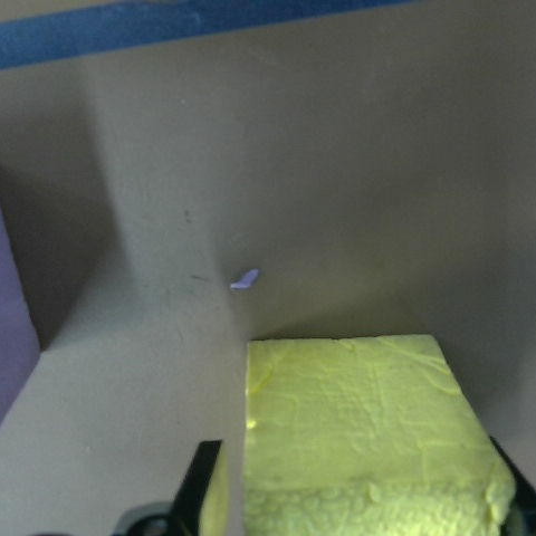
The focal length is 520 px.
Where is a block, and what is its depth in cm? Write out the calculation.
Position in the image: (365, 437)
Opposite edges: (246, 435), (487, 435)
Apparent size = 487 - 246 = 241 px
True size ≈ 5.7 cm
Distance = focal length · true size / apparent size = 520 · 5.7 / 241 = 12.3 cm
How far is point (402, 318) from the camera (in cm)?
16.4
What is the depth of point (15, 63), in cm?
12.6
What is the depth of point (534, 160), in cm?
14.7
